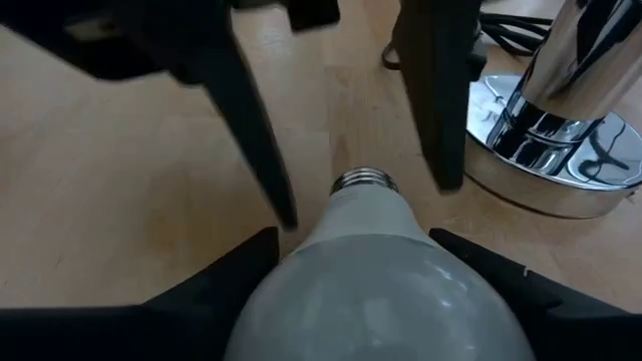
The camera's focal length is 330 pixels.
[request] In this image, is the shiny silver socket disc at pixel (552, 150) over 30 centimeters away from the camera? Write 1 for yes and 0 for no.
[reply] 0
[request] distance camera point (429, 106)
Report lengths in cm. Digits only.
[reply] 9.9
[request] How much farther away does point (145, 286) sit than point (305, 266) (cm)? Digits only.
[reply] 4.2
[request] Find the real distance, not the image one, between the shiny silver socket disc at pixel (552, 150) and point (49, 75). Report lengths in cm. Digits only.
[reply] 26.9
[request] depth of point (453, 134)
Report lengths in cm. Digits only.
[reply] 10.0
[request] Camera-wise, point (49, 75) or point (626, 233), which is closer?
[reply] point (626, 233)
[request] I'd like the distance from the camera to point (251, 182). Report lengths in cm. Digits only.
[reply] 14.4
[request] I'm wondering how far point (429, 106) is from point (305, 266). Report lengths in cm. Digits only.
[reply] 6.4
